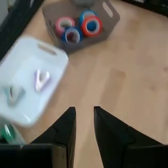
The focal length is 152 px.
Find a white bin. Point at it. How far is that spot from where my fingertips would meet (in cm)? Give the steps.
Where the fingertips would meet: pixel (83, 111), depth ≈ 11.0 cm
White bin: pixel (24, 81), depth ≈ 42.2 cm
Ahead = object depth − fingertip depth = 42.2 − 11.0 = 31.2 cm
Right of the fingertips ≈ -13.7 cm
Down from the fingertips ≈ -3.0 cm
Straight-line distance = √(ahead² + right² + down²) = √(31.2² + (-13.7)² + (-3.0)²) = 34.2 cm
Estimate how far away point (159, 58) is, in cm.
47.7
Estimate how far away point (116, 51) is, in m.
0.478
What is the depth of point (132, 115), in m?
0.408
